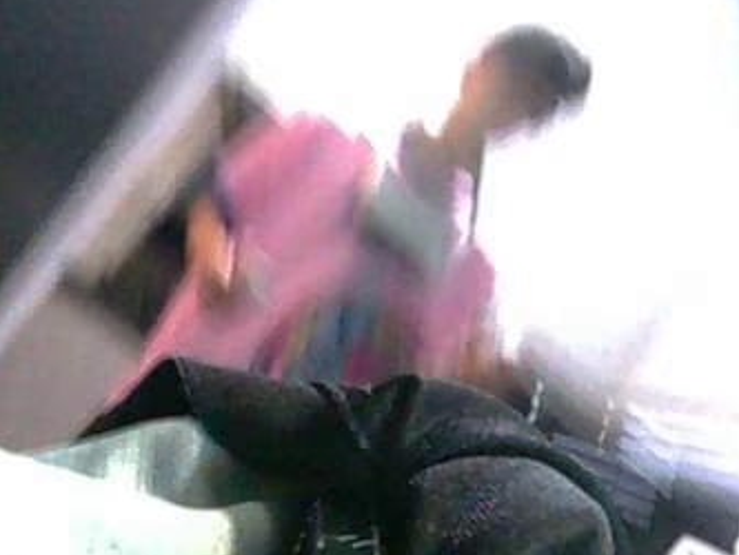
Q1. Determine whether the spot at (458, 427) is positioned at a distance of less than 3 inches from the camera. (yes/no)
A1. No.

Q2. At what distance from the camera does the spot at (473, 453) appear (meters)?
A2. 0.095 meters or so.

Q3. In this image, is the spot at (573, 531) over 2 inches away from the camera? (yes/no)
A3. Yes.

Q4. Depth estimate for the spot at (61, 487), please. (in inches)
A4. That's 3.5 inches.

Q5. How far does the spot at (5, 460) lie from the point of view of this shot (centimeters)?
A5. Roughly 8.9 centimeters from the viewpoint.

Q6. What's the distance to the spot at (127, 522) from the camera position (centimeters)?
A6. 9.0 centimeters, roughly.

